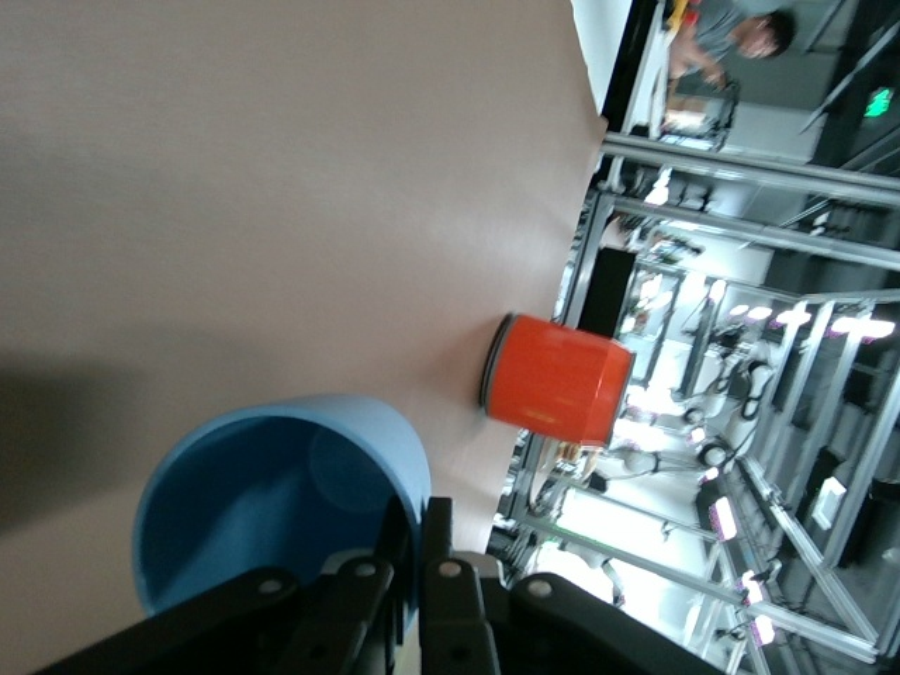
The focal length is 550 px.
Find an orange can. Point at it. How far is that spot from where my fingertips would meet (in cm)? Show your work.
Where the fingertips would meet: pixel (420, 549), depth: about 16.4 cm
Orange can: pixel (554, 380), depth: about 79.3 cm
Ahead = object depth - fingertip depth = 79.3 - 16.4 = 62.9 cm
Right of the fingertips: about 15.6 cm
Down from the fingertips: about -0.9 cm
Straight-line distance = sqrt(ahead^2 + right^2 + down^2) = sqrt(62.9^2 + 15.6^2 + (-0.9)^2) = 64.8 cm
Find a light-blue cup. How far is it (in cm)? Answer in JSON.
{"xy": [286, 484], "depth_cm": 21.2}
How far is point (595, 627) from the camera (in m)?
0.100
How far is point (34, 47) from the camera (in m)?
0.171
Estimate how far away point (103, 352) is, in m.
0.222
